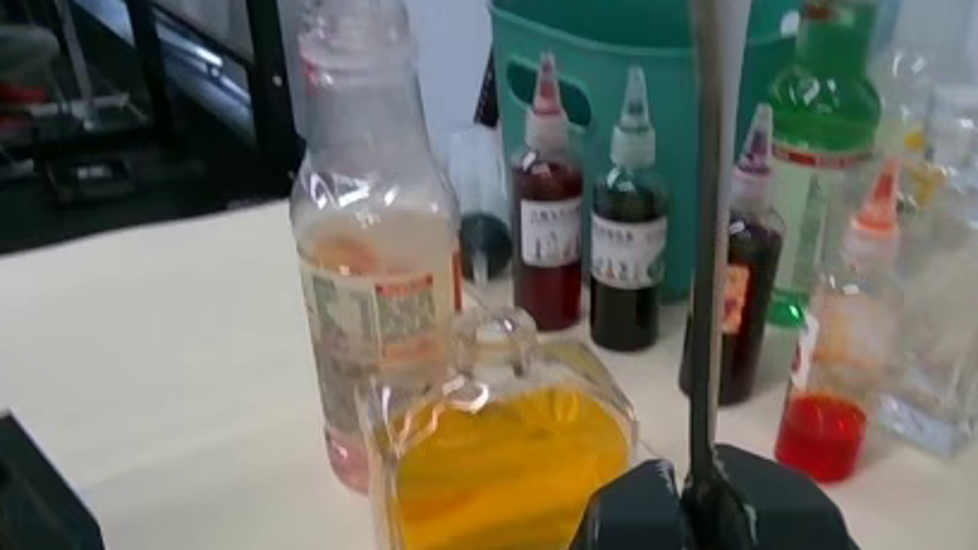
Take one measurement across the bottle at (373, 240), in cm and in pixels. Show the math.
Physical size ≈ 5.9 cm
Endpoints: (299, 252), (452, 228)
Apparent size = √((452 - 299)² + (252 - 228)²) = 155 px
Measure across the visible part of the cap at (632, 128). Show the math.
Physical size ≈ 4.8 cm
Endpoints: (632, 65), (632, 168)
Apparent size = 168 - 65 = 103 px
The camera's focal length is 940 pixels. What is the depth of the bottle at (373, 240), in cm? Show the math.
Distance = focal length · physical size / apparent size = 940 · 5.9 / 155 = 35.8 cm
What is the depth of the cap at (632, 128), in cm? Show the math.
Distance = focal length · physical size / apparent size = 940 · 4.8 / 103 = 43.8 cm
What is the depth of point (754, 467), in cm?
8.6
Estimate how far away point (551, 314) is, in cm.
52.6
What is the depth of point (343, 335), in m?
0.371
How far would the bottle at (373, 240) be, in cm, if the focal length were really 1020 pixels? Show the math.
Distance = focal length · physical size / apparent size = 1020 · 5.9 / 155 = 38.8 cm
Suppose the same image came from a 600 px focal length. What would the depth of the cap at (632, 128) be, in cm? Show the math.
Distance = focal length · physical size / apparent size = 600 · 4.8 / 103 = 28.0 cm
